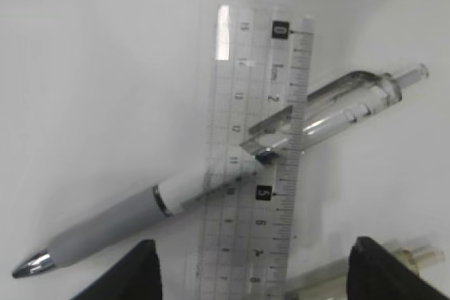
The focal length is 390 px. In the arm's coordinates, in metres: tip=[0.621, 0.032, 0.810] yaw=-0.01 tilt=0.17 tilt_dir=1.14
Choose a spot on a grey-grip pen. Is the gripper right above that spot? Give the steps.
Grey-grip pen: at (183, 195)
Going straight down, the gripper lands at: (249, 229)
Error right in the image ≈ -0.021 m
Error up in the image ≈ 0.015 m
Image right, in the arm's axes = (cos(yaw), sin(yaw)) = (cos(-0.01), sin(-0.01)) = (1.000, -0.010)
Image up, in the arm's axes = (-sin(yaw), cos(yaw)) = (0.010, 1.000)
Move = error right · image right + error up · image up = -0.021 · (1.000, -0.010) + 0.015 · (0.010, 1.000) = (-0.021, 0.015) m
New position = tip + move = (0.621, 0.032) + (-0.021, 0.015) = (0.600, 0.047) m
Distance to move = √((-0.021)² + 0.015²) = 0.026 m
Lined up (within 0.02 m)? 0.026 ≥ 0.02, so no
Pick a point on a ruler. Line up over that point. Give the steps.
Ruler: at (255, 175)
Going straight down, the gripper lands at: (249, 229)
Error right in the image ≈ 0.002 m
Error up in the image ≈ 0.021 m
Image right, in the arm's axes = (cos(yaw), sin(yaw)) = (cos(-0.01), sin(-0.01)) = (1.000, -0.010)
Image up, in the arm's axes = (-sin(yaw), cos(yaw)) = (0.010, 1.000)
Move = error right · image right + error up · image up = 0.002 · (1.000, -0.010) + 0.021 · (0.010, 1.000) = (0.002, 0.021) m
New position = tip + move = (0.621, 0.032) + (0.002, 0.021) = (0.623, 0.053) m
Distance to move = √(0.002² + 0.021²) = 0.021 m
Lined up before moving (within 0.02 m)? 0.021 ≥ 0.02, so no
